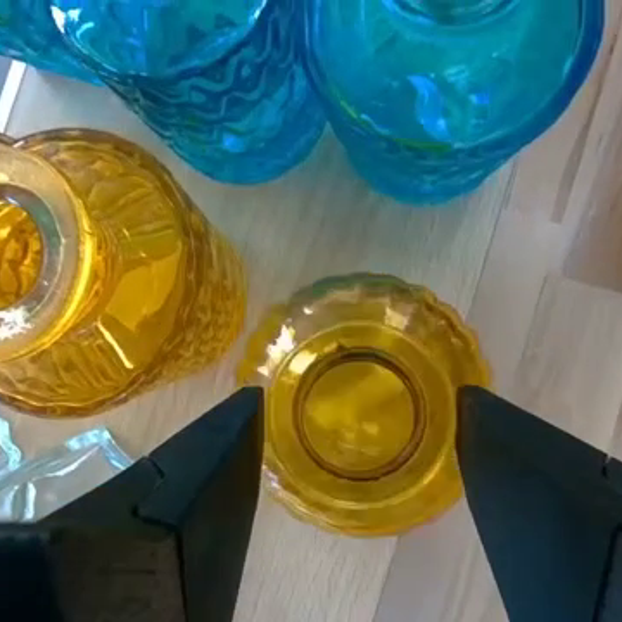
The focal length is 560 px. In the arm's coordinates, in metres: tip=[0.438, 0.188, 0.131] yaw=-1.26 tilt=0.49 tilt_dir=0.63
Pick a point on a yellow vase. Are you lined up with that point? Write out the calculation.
Yellow vase: at (68, 277)
Spot straight below the gripper: (367, 414)
Gap right in the image ≈ -0.058 m
Gap up in the image ≈ 0.027 m
Image right, in the arm's axes = (cos(yaw), sin(yaw)) = (cos(-1.26), sin(-1.26)) = (0.306, -0.952)
Image up, in the arm's axes = (-sin(yaw), cos(yaw)) = (0.952, 0.306)
Move = gap right × image right + gap up × image up = -0.058 × (0.306, -0.952) + 0.027 × (0.952, 0.306) = (0.008, 0.063) m
Goal = tip + move = (0.438, 0.188) + (0.008, 0.063) = (0.446, 0.251) m
Length of the move = √(0.008² + 0.063²) = 0.064 m
Lined up (within 0.02 m)? 0.064 ≥ 0.02, so no
